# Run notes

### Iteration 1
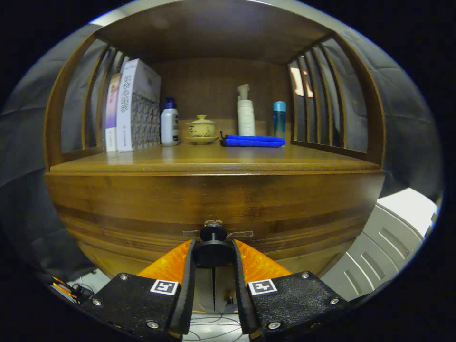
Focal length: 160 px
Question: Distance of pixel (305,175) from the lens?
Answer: 145 mm

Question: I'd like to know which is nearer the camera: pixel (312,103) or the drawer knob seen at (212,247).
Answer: the drawer knob seen at (212,247)

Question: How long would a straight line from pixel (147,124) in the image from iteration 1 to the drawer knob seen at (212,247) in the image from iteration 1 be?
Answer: 346 mm

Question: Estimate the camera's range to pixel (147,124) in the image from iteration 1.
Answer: 325 mm


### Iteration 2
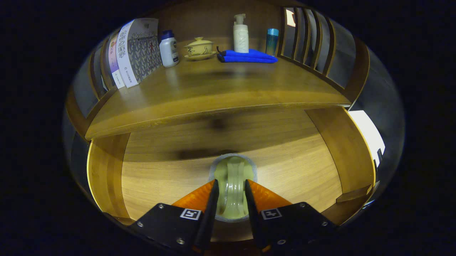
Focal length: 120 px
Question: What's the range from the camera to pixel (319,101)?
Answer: 131 mm

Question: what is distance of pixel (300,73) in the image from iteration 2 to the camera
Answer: 202 mm

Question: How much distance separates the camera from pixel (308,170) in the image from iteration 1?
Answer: 146 mm

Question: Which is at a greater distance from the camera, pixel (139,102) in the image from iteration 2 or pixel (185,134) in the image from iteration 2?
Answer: pixel (185,134) in the image from iteration 2

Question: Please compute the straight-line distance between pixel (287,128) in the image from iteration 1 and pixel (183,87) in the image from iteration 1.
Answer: 367 mm

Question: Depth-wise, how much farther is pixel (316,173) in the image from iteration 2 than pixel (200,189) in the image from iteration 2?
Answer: 62 mm

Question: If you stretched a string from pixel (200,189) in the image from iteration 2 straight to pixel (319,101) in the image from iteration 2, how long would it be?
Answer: 207 mm

